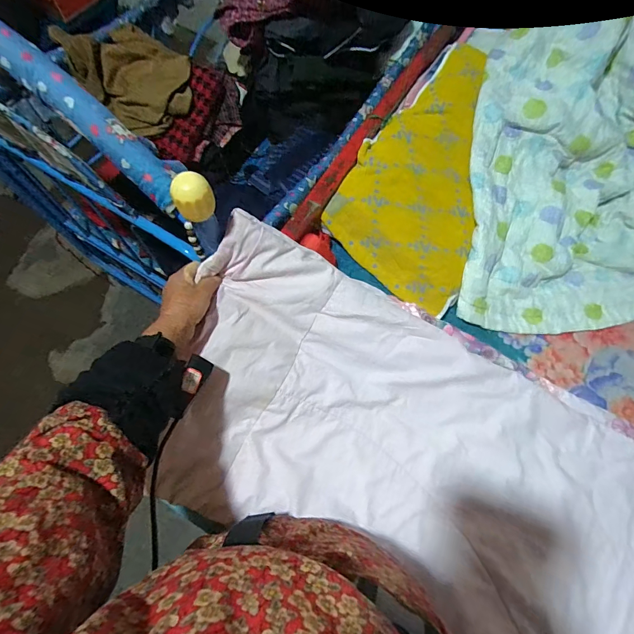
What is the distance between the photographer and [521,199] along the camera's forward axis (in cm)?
70.2

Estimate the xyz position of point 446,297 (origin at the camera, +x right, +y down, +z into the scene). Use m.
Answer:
(0.227, -0.034, 0.645)

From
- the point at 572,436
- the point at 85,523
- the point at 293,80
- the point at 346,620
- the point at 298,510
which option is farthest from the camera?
the point at 293,80

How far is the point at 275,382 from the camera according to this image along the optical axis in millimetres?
519

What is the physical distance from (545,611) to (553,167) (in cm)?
73.6

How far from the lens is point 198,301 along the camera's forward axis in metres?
0.460

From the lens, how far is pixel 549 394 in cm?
57.4

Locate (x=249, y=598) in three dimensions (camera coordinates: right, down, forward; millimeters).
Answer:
(-36, 151, 199)

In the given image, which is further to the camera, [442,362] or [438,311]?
[438,311]

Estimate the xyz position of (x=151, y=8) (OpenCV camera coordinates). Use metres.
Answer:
(-0.425, -0.795, 0.953)

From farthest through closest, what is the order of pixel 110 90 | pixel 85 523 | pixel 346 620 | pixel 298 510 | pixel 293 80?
pixel 293 80
pixel 110 90
pixel 298 510
pixel 85 523
pixel 346 620

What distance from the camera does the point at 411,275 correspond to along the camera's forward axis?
0.637 meters

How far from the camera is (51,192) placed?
85.7cm

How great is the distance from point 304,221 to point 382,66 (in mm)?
606

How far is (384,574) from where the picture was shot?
290mm

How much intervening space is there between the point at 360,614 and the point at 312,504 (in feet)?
0.990

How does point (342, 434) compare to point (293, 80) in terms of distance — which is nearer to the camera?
point (342, 434)

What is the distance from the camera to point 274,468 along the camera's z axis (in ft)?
1.635

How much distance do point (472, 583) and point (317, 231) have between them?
573 mm

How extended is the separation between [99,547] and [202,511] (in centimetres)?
28.0

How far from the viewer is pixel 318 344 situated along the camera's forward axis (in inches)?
21.56

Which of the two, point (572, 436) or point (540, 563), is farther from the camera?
point (572, 436)

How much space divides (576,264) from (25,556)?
89.5cm
